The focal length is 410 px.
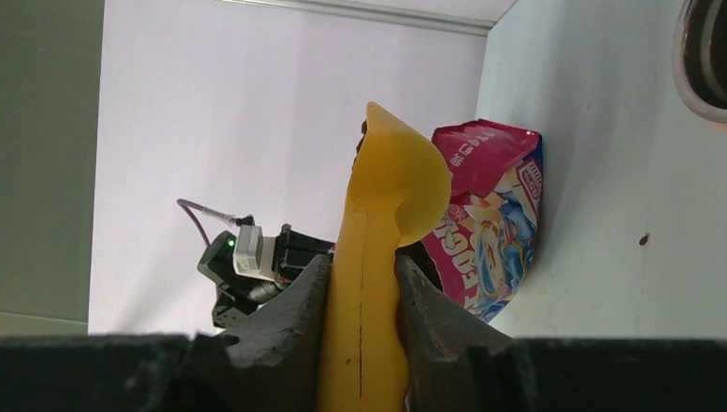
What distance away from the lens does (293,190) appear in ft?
3.44

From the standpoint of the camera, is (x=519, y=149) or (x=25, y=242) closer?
(x=519, y=149)

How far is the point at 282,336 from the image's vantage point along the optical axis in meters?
0.08

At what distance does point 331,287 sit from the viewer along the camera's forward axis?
0.12 meters

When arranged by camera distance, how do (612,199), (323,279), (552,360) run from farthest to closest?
(612,199) → (323,279) → (552,360)

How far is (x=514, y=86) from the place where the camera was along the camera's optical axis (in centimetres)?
73.2

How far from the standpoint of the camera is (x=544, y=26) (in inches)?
25.06

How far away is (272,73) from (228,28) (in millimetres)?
151

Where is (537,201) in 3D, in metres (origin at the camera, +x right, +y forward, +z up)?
(0.231, 0.537, 0.005)

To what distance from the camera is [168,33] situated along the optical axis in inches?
39.85

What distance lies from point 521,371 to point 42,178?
60.53 inches

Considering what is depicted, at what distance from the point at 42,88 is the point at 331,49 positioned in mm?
892

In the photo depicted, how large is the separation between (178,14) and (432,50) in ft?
2.09

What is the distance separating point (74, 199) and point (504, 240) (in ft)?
4.21

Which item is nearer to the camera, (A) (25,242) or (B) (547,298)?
(B) (547,298)

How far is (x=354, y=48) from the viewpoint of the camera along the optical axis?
101.3cm

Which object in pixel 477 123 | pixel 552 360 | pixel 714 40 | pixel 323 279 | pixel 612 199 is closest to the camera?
pixel 552 360

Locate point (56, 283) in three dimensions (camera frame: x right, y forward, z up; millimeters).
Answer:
(-949, 1238, -241)

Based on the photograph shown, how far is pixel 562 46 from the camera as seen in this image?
1.839ft

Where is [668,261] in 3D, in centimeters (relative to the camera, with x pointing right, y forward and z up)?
(24.1, 31.6, -4.4)

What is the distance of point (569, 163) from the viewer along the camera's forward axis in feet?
1.62

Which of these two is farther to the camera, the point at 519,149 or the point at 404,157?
the point at 519,149

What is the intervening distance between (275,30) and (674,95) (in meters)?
0.89
